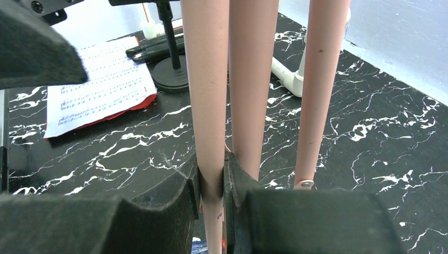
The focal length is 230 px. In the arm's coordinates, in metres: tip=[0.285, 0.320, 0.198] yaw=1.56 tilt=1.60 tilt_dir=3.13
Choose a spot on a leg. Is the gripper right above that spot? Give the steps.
Leg: pixel (252, 22)
Where the gripper would land: (224, 240)
Gap right in the picture ~ 0.023 m
Gap up in the picture ~ 0.003 m
Picture right, in the arm's axes = (cos(yaw), sin(yaw)) = (cos(1.56), sin(1.56)) = (0.011, 1.000)
Picture up, in the arm's axes = (-sin(yaw), cos(yaw)) = (-1.000, 0.011)
Move = gap right * picture right + gap up * picture up = 0.023 * (0.011, 1.000) + 0.003 * (-1.000, 0.011) = (-0.003, 0.023) m
Goal = tip + move = (0.285, 0.320) + (-0.003, 0.023) = (0.282, 0.343) m
Length of the move = sqrt((-0.003)**2 + 0.023**2) = 0.023 m
Lined up (within 0.02 m)? 0.023 >= 0.02, so no
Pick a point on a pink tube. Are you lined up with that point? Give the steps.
Pink tube: pixel (204, 13)
Where the gripper would land: (224, 240)
Gap right in the picture ~ 0.006 m (as if seen from straight overhead; perspective puts the point's pixel left of the landing spot)
Gap up in the picture ~ -0.016 m (as if seen from straight overhead; perspective puts the point's pixel above the landing spot)
Picture right, in the arm's axes = (cos(yaw), sin(yaw)) = (cos(1.56), sin(1.56)) = (0.011, 1.000)
Picture up, in the arm's axes = (-sin(yaw), cos(yaw)) = (-1.000, 0.011)
Move = gap right * picture right + gap up * picture up = 0.006 * (0.011, 1.000) + (-0.016) * (-1.000, 0.011) = (0.016, 0.006) m
Goal = tip + move = (0.285, 0.320) + (0.016, 0.006) = (0.301, 0.326) m
Length of the move = sqrt(0.016**2 + 0.006**2) = 0.017 m
Lined up (within 0.02 m)? 0.017 < 0.02, so yes
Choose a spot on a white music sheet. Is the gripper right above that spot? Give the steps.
White music sheet: pixel (119, 87)
Where the gripper would land: (224, 240)
Gap right in the picture ~ -0.215 m
Gap up in the picture ~ 0.300 m
Picture right, in the arm's axes = (cos(yaw), sin(yaw)) = (cos(1.56), sin(1.56)) = (0.011, 1.000)
Picture up, in the arm's axes = (-sin(yaw), cos(yaw)) = (-1.000, 0.011)
Move = gap right * picture right + gap up * picture up = -0.215 * (0.011, 1.000) + 0.300 * (-1.000, 0.011) = (-0.302, -0.212) m
Goal = tip + move = (0.285, 0.320) + (-0.302, -0.212) = (-0.017, 0.108) m
Length of the move = sqrt((-0.302)**2 + (-0.212)**2) = 0.369 m
Lined up (within 0.02 m)? 0.369 >= 0.02, so no
